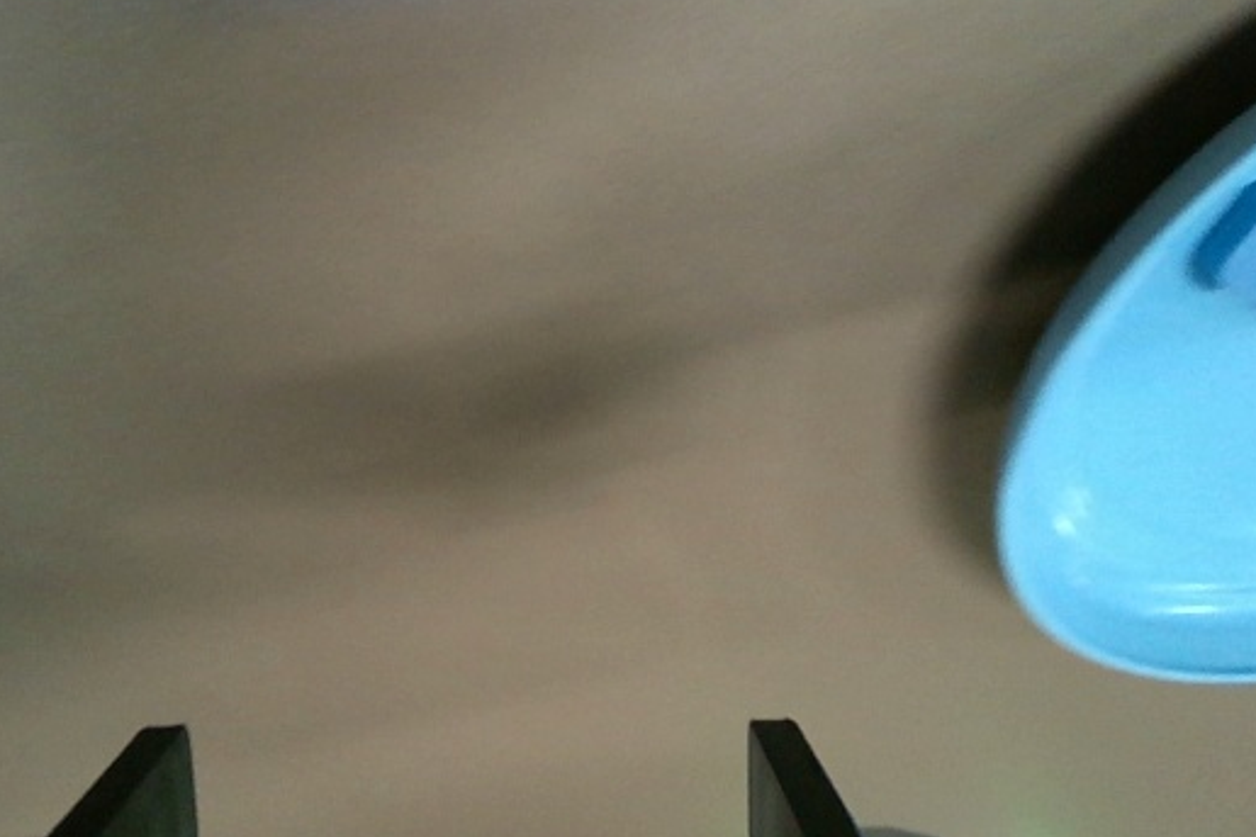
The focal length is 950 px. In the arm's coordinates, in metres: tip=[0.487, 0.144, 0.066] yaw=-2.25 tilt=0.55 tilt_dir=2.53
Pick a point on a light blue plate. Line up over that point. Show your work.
Light blue plate: at (1154, 480)
Going straight down, the gripper lands at: (472, 462)
Gap right in the picture ≈ 0.167 m
Gap up in the picture ≈ -0.011 m
Picture right, in the arm's axes = (cos(yaw), sin(yaw)) = (cos(-2.25), sin(-2.25)) = (-0.628, -0.778)
Picture up, in the arm's axes = (-sin(yaw), cos(yaw)) = (0.778, -0.628)
Move = gap right × picture right + gap up × picture up = 0.167 × (-0.628, -0.778) + (-0.011) × (0.778, -0.628) = (-0.113, -0.123) m
Goal = tip + move = (0.487, 0.144) + (-0.113, -0.123) = (0.374, 0.021) m
Length of the move = √((-0.113)² + (-0.123)²) = 0.167 m
Already lined up (within 0.02 m)? 0.167 ≥ 0.02, so no
